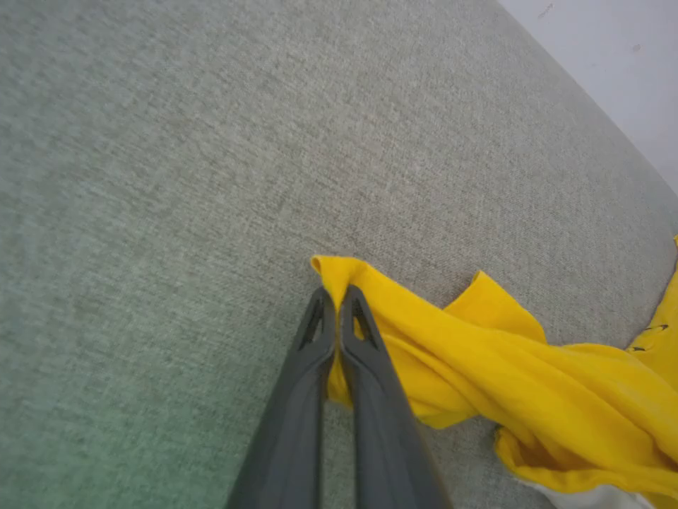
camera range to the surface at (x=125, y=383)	8.6 cm
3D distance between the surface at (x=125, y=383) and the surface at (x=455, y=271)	11.4 cm
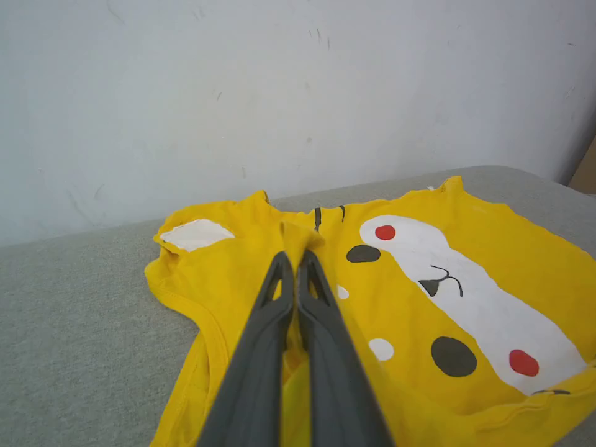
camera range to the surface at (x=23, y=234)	46.9 cm
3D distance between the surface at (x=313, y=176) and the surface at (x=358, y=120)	13.7 cm
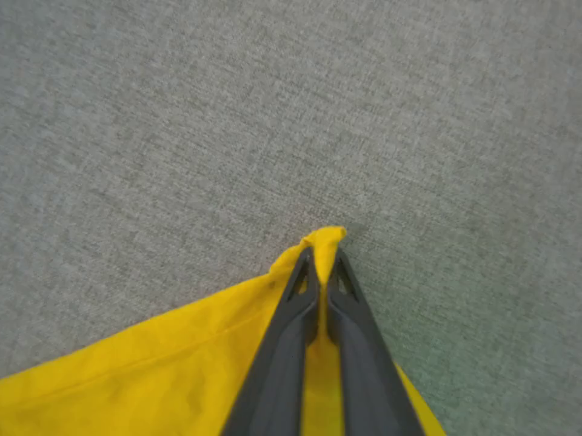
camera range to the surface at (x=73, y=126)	11.5 cm
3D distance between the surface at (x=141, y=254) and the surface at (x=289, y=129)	6.9 cm
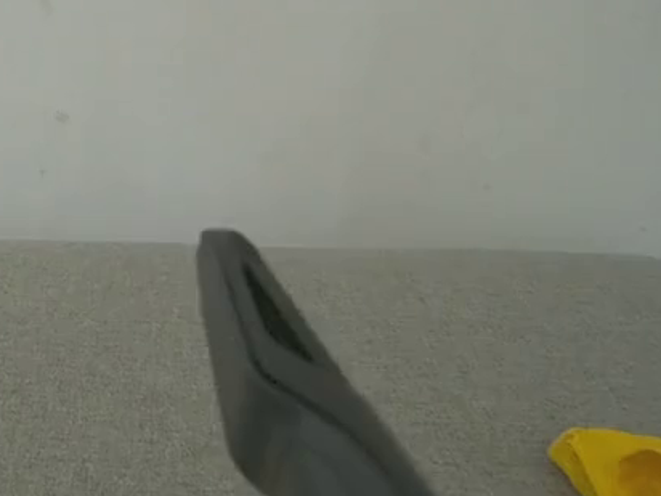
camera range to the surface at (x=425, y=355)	42.3 cm
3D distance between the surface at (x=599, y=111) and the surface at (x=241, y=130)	24.6 cm
